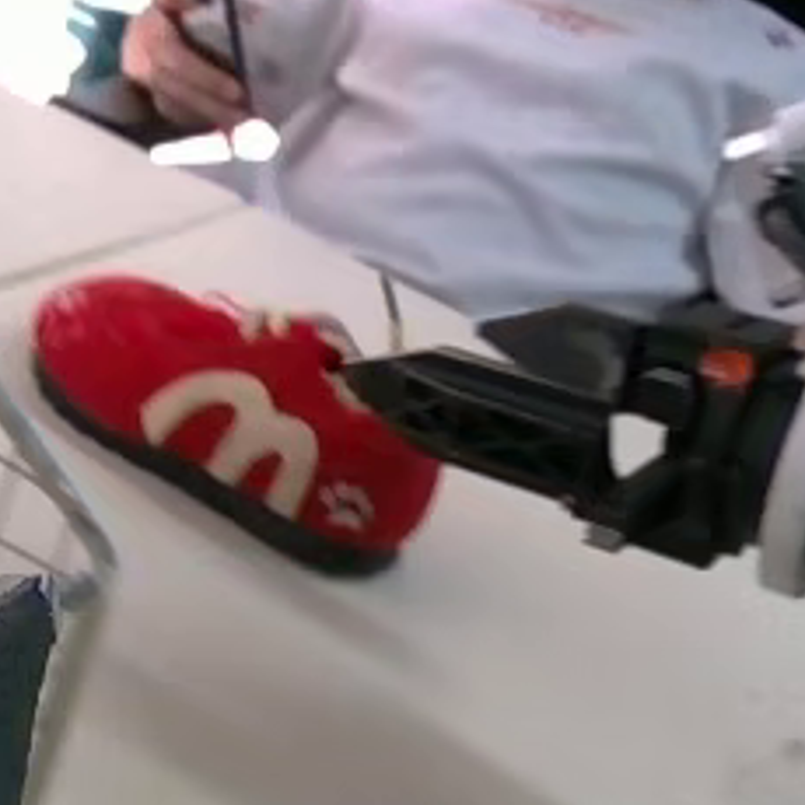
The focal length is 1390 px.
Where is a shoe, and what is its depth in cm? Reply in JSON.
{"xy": [211, 393], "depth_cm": 45.0}
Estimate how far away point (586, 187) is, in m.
1.022
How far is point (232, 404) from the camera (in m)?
0.448
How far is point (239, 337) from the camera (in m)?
0.459
